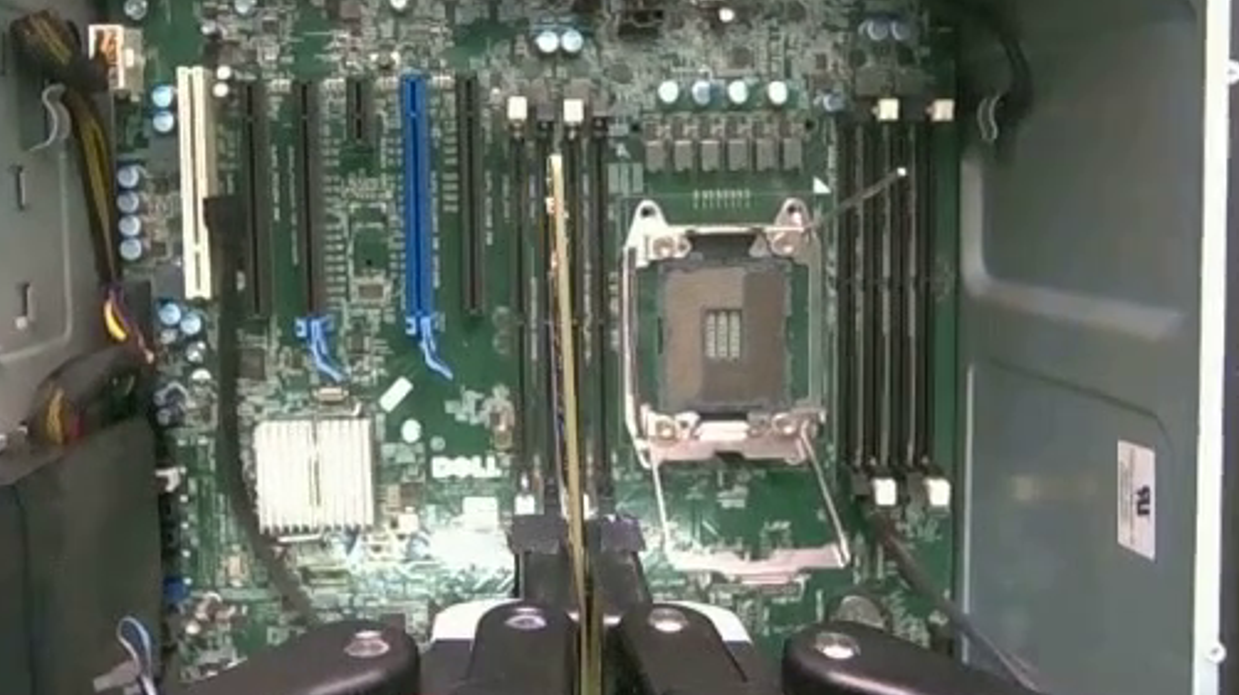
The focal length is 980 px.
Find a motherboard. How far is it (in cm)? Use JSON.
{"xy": [730, 132], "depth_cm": 37.2}
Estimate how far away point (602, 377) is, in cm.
37.6
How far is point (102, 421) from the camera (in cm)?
33.1
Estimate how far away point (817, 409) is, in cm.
37.7
